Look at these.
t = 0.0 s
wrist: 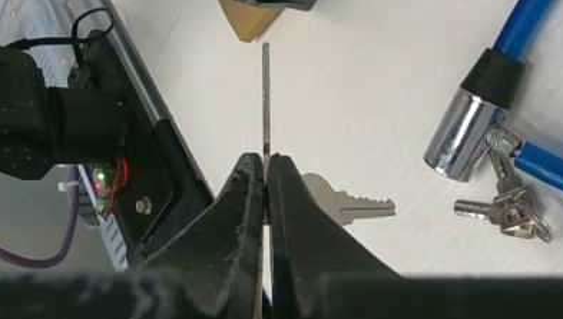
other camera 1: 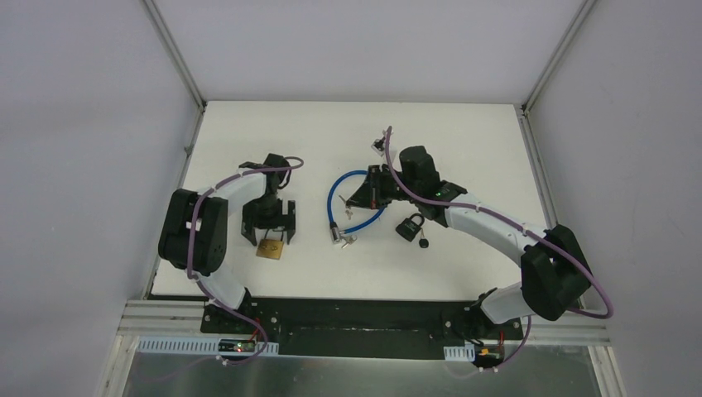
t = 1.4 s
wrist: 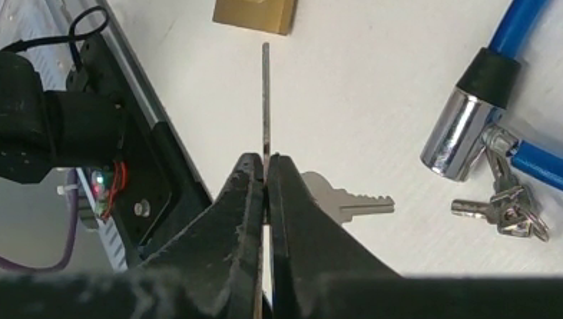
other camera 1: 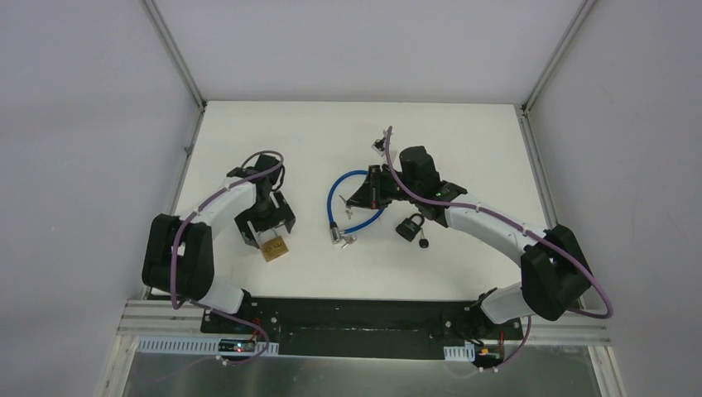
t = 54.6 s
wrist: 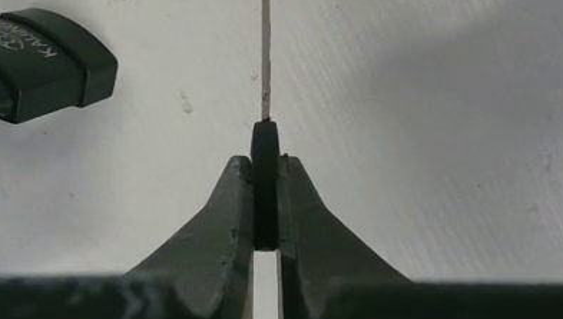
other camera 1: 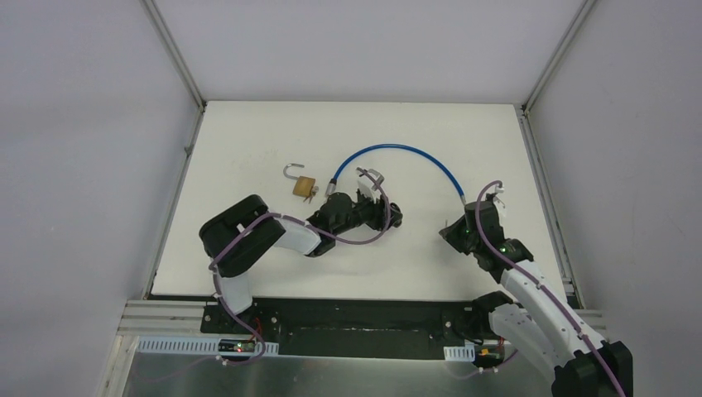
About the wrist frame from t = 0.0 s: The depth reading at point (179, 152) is 47.1 cm.
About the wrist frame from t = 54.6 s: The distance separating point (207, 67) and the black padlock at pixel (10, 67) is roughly 7.2 cm.
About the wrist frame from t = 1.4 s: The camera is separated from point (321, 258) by 8.6 cm.
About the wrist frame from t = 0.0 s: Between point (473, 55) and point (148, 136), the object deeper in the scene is point (148, 136).
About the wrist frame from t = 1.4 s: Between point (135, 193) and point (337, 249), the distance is 42.8 cm.
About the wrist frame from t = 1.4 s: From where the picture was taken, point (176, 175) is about 47.0 cm away.
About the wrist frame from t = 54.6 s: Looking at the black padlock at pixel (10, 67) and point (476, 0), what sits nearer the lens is point (476, 0).
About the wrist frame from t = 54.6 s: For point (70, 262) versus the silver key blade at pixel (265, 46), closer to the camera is the silver key blade at pixel (265, 46).
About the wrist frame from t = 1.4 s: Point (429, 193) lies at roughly 31.8 cm from the camera.
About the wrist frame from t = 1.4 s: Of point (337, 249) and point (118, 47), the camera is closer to point (337, 249).
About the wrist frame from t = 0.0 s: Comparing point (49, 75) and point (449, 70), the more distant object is point (49, 75).
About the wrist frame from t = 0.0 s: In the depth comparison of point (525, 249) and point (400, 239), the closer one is point (525, 249).
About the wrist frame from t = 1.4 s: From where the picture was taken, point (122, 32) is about 53.4 cm away.
